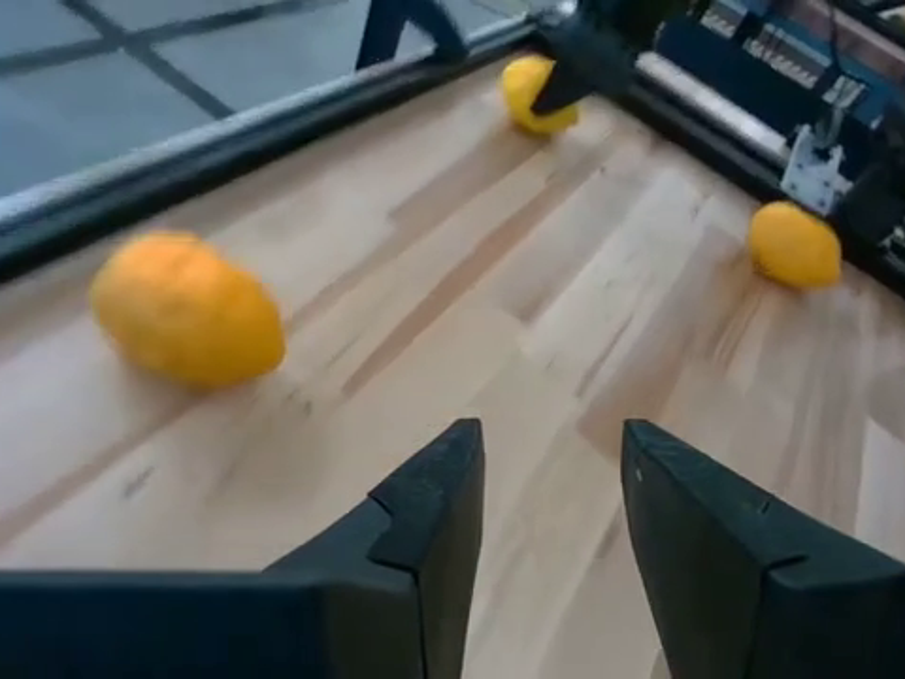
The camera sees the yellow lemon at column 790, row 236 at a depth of 47.4 cm.
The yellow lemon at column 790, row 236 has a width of 6.6 cm.
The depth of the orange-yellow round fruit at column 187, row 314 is 23.0 cm.
